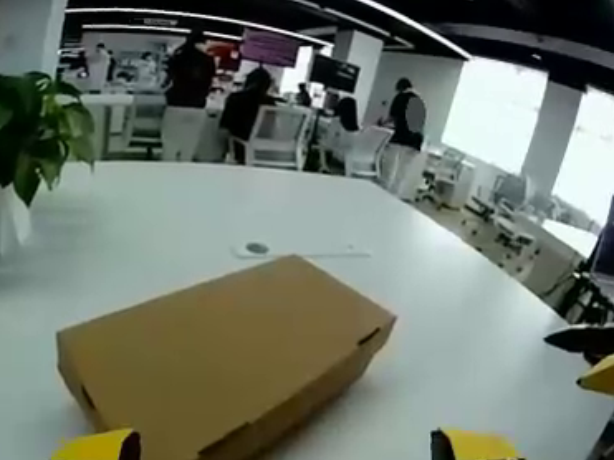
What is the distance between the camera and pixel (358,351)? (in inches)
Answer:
I'd estimate 12.1 inches.
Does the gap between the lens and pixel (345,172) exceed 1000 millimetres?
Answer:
yep
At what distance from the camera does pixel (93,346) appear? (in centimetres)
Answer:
Its depth is about 22.1 centimetres.
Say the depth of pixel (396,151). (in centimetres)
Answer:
Estimated at 377.6 centimetres.
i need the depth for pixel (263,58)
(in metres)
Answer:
I'd estimate 3.206 metres.
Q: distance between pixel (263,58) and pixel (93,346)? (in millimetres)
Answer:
3504 millimetres or so.
